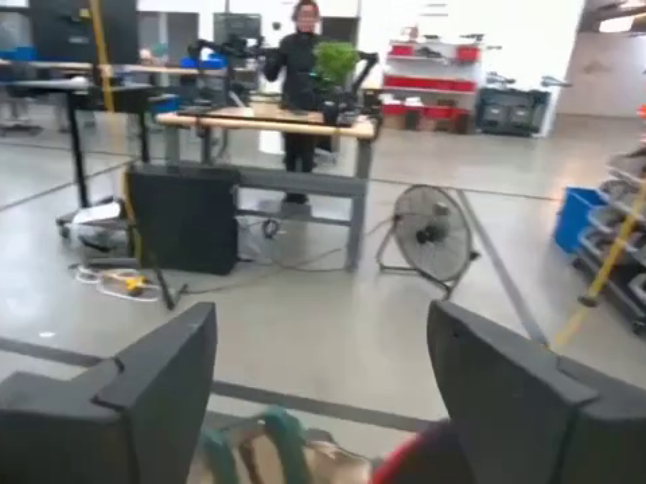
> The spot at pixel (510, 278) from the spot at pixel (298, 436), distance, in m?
2.80 meters
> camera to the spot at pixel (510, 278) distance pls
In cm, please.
275 centimeters
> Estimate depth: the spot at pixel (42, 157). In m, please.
4.76 meters
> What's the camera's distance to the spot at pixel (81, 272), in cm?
240 centimeters
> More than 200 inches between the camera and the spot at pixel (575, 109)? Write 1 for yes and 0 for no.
1
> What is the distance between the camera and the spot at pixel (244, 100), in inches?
121 inches
